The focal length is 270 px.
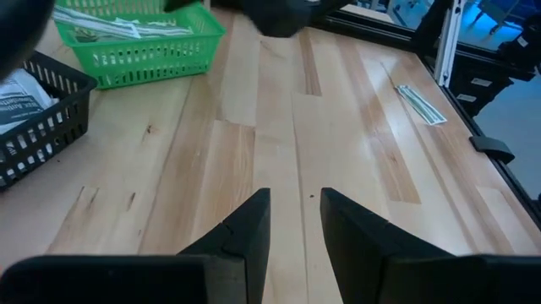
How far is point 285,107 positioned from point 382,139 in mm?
127

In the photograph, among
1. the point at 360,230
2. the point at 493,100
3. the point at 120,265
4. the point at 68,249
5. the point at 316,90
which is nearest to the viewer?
the point at 120,265

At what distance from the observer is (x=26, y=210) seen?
189mm

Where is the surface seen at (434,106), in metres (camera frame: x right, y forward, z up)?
(0.256, 0.427, 0.075)

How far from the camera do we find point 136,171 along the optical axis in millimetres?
230

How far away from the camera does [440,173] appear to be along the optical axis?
1.059 ft

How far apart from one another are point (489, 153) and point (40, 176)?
50.4cm

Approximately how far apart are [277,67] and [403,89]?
20.8cm

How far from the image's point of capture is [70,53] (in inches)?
12.16

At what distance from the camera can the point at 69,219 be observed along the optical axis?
0.630ft

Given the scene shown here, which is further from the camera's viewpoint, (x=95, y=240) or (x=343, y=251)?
(x=95, y=240)

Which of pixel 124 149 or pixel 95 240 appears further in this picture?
pixel 124 149

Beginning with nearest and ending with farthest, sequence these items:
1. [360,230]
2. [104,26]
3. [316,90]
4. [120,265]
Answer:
1. [120,265]
2. [360,230]
3. [104,26]
4. [316,90]

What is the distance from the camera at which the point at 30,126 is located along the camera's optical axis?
17.8 cm

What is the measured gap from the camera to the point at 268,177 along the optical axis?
0.26 meters

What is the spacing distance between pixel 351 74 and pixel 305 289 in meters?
0.34

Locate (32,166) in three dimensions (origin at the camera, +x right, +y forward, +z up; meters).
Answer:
(-0.178, 0.201, -0.009)

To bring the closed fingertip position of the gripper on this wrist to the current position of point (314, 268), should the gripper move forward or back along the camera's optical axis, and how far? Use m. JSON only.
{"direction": "forward", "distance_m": 0.101}

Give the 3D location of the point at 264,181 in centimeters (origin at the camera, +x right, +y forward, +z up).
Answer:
(-0.8, 25.5, -2.5)

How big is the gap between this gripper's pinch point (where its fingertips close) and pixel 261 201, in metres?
0.02

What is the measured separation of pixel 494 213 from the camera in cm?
30.0

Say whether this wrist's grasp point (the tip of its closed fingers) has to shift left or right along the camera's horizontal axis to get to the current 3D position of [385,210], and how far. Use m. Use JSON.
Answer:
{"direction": "right", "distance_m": 0.100}

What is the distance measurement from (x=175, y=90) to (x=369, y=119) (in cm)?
24.5

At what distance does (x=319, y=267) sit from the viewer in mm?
212

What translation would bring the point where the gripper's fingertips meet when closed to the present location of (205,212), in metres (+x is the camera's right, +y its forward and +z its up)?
(-0.064, 0.111, -0.027)

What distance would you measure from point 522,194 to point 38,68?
522 millimetres

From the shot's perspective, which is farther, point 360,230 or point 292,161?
point 292,161
